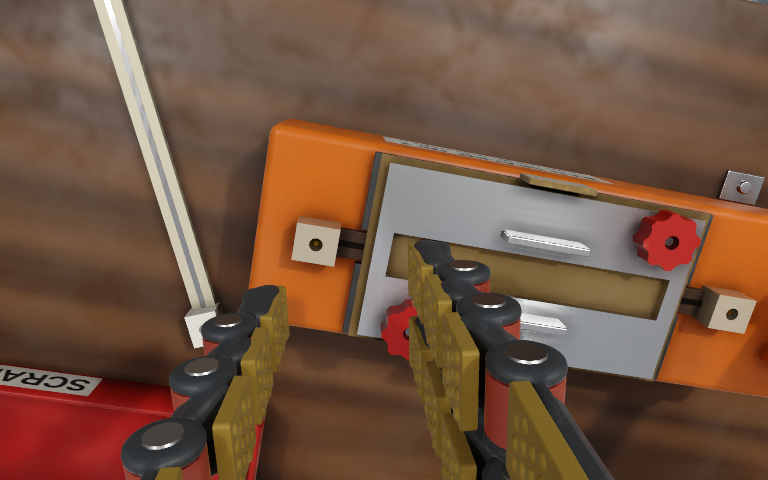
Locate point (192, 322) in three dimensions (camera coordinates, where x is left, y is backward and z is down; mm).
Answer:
(111, -321, 48)

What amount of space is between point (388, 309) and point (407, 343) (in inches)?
0.72

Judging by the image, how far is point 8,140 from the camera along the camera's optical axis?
303 millimetres

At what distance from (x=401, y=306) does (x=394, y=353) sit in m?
0.022

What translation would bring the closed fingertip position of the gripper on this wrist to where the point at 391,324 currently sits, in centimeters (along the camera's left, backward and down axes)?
(-1.4, -9.0, 1.1)

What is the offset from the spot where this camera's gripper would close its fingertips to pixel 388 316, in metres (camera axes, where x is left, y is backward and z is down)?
(-0.013, -0.089, 0.007)

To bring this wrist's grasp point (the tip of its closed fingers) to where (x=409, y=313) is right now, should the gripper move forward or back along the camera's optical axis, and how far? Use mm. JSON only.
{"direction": "forward", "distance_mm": 89}

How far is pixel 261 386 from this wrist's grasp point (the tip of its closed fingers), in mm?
35

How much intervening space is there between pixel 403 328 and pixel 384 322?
0.011 meters

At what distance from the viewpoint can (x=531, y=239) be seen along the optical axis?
0.826 ft

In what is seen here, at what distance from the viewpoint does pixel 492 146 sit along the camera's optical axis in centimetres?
31.9

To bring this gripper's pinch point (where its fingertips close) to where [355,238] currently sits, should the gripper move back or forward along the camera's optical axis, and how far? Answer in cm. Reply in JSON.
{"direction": "forward", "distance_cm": 10.0}

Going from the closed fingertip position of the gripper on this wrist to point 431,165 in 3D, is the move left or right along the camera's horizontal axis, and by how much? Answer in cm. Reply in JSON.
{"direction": "right", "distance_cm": 3.3}

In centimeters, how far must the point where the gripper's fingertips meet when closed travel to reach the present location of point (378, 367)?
19.3

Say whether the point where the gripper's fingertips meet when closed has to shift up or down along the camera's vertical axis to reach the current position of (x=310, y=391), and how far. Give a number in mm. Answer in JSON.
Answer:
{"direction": "down", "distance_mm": 68}

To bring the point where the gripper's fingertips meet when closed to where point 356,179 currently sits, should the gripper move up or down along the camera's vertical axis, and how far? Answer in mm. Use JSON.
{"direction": "up", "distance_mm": 57}

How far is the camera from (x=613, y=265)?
271 mm

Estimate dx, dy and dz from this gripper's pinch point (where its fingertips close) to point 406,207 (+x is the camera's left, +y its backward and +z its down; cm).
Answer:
(-2.1, -9.1, -4.3)

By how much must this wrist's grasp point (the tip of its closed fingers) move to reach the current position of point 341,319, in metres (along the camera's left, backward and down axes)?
(0.011, -0.115, 0.012)

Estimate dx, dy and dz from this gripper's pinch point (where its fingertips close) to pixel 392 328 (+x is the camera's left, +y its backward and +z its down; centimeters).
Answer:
(-1.5, -9.1, 1.3)
